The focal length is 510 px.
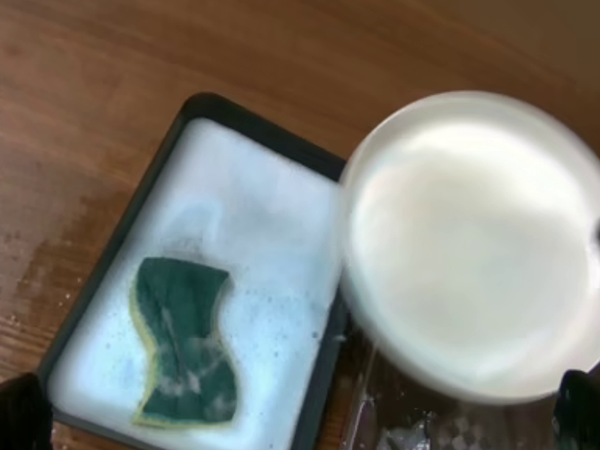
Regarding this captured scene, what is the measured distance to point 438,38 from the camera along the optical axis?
612 millimetres

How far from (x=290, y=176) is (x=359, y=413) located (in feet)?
0.69

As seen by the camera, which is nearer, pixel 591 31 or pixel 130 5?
pixel 130 5

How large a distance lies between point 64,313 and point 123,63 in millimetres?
224

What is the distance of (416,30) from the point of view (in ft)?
1.98

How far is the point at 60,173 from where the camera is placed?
392 millimetres

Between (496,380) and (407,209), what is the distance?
0.11m

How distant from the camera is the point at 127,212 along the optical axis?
39.5cm

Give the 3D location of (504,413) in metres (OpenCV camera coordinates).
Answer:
(0.185, 0.171, 0.457)

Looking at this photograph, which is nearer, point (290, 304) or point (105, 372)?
point (105, 372)

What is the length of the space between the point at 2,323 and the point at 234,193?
0.20 meters

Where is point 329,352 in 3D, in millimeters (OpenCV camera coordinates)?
(24, 104, 415)

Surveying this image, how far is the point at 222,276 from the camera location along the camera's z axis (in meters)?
0.38

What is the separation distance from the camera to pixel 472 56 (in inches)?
24.54

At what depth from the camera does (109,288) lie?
1.218ft

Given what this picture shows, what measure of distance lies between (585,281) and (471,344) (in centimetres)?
8.5

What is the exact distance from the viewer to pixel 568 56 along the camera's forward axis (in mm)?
659

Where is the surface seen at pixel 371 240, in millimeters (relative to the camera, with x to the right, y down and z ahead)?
(41, 9, 294)

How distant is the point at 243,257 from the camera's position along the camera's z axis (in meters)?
0.41

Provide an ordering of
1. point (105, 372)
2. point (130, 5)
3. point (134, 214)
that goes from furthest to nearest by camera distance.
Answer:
point (130, 5) → point (134, 214) → point (105, 372)

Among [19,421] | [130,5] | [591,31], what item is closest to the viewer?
[19,421]

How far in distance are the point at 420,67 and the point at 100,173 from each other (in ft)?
1.23

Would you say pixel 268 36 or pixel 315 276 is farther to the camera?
pixel 268 36
